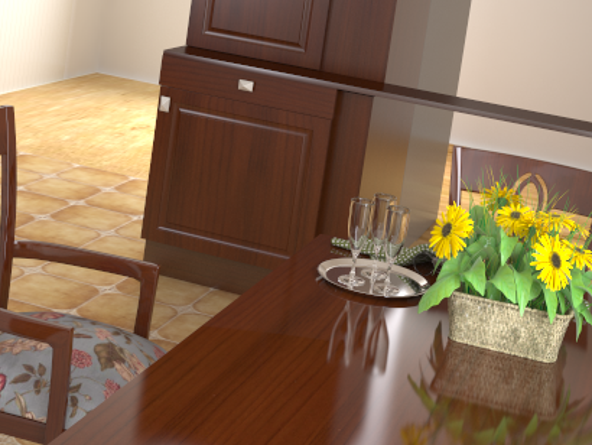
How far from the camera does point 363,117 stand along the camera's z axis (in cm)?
422

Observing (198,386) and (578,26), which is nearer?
(198,386)

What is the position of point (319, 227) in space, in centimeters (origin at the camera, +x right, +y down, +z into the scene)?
(8, 1, 435)

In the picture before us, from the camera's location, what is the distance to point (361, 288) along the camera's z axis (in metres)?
2.28

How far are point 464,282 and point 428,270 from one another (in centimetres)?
28

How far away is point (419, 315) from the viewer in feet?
7.18

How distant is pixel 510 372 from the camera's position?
78.7 inches

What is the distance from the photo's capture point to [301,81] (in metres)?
4.19

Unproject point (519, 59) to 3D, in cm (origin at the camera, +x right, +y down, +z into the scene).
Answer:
(132, -95, 747)

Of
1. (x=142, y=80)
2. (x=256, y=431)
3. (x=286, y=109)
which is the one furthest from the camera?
(x=142, y=80)

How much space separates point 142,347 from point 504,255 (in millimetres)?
714

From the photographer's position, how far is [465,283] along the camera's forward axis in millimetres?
2072

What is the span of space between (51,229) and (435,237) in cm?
308

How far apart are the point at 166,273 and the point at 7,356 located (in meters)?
2.33

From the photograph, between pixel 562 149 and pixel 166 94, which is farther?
pixel 562 149

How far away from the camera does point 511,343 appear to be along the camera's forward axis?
2.06m

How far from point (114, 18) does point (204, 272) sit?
4088 mm

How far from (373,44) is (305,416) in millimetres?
2700

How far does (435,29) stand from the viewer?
4.97 meters

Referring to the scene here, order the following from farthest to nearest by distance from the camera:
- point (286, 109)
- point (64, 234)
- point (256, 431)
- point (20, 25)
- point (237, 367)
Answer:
point (20, 25) → point (64, 234) → point (286, 109) → point (237, 367) → point (256, 431)

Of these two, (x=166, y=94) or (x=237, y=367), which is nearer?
(x=237, y=367)

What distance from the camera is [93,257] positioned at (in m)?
2.49

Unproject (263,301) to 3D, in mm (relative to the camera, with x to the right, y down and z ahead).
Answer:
(-53, 126, 2144)
